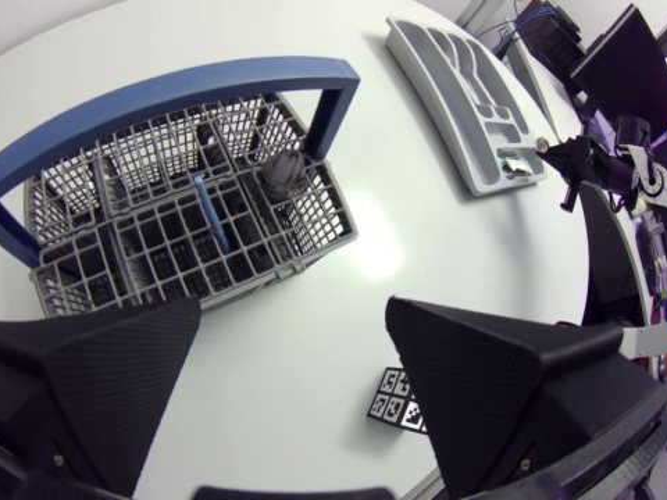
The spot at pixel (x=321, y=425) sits 29.1 centimetres from the camera.
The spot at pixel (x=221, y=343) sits 27.9 centimetres from the camera.
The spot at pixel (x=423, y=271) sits 38.6 centimetres from the camera.
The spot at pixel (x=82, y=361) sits 4.3 centimetres from the camera.
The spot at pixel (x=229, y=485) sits 23.9 centimetres from the camera.
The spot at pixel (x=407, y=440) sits 31.9 centimetres from the camera.
